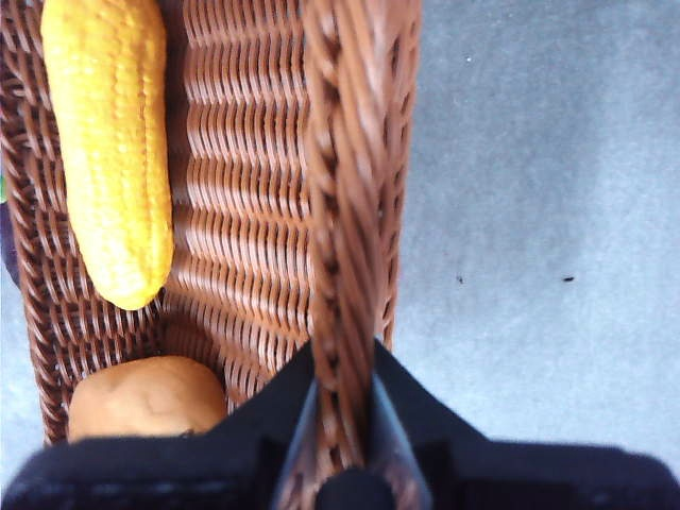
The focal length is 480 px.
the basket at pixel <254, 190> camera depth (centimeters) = 18.0
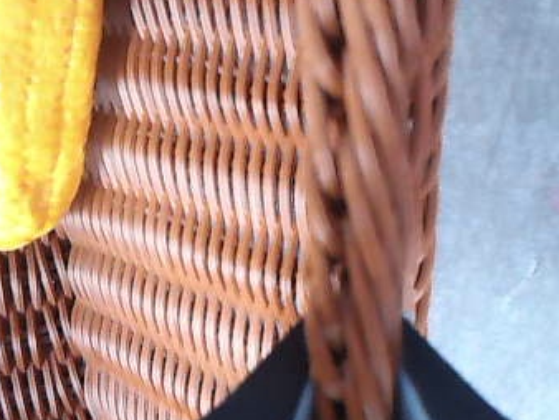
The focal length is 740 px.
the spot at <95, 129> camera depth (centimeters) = 22.0
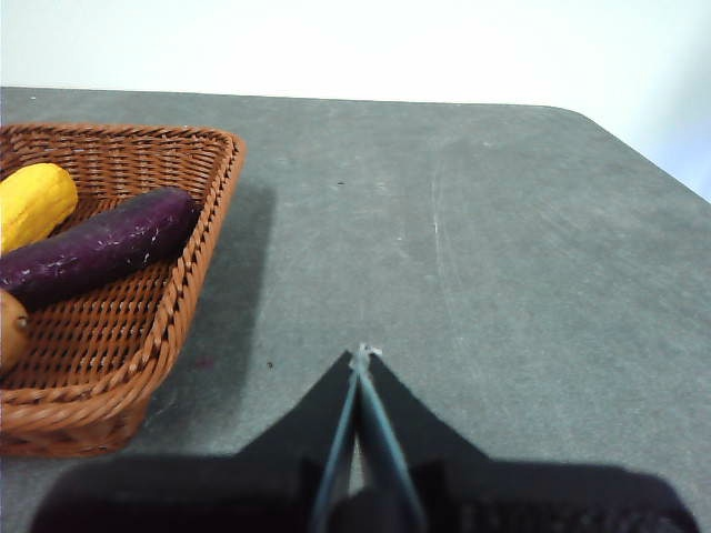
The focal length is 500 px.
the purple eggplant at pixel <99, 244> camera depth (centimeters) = 29.0
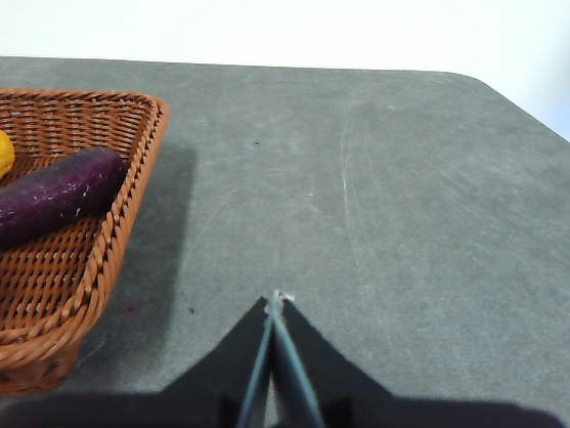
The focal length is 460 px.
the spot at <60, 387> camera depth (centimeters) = 22.9
